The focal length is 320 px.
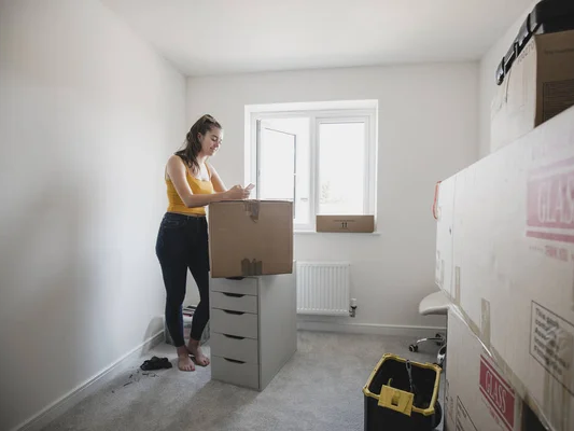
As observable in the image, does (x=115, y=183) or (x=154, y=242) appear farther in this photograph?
(x=154, y=242)

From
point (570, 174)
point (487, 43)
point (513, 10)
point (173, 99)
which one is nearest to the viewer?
point (570, 174)

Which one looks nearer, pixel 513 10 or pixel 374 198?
pixel 513 10

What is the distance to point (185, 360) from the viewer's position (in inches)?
81.4

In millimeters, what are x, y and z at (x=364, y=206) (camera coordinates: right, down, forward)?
(704, -83, 2900)

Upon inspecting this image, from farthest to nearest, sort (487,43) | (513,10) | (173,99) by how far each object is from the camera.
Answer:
(173,99), (487,43), (513,10)

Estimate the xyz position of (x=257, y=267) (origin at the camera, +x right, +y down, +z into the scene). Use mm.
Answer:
(-163, 294, 1810)

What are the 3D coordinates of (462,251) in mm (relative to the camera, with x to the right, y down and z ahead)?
(521, 107, 943)

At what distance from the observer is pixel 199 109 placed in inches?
114

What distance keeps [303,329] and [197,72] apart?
2.42 meters

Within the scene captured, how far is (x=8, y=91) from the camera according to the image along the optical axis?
138cm

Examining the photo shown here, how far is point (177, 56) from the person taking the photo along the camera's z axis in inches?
99.7

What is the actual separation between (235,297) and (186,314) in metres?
0.78

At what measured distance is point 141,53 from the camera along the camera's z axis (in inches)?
89.1

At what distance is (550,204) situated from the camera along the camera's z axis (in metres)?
0.48

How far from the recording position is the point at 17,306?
1421 mm

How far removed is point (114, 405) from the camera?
1.70m

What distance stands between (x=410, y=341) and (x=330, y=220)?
1.15 m

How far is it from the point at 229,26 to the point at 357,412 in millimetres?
2397

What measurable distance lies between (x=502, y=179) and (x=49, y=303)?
1.90 metres

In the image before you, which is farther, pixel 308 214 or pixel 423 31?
pixel 308 214

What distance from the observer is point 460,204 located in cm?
96

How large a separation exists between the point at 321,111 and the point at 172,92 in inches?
51.0
